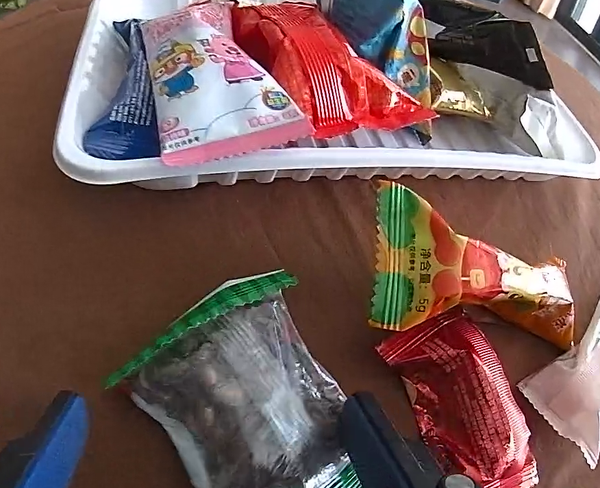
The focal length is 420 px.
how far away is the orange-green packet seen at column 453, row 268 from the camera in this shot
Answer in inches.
4.7 in
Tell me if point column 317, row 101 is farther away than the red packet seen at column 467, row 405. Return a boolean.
true
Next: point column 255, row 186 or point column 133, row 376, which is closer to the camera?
point column 133, row 376
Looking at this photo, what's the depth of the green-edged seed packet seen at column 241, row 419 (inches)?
4.3 in
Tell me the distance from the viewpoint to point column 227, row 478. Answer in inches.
4.1 in
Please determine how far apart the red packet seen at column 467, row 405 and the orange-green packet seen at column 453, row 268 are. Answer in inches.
1.9 in
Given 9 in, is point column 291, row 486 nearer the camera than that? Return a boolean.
true
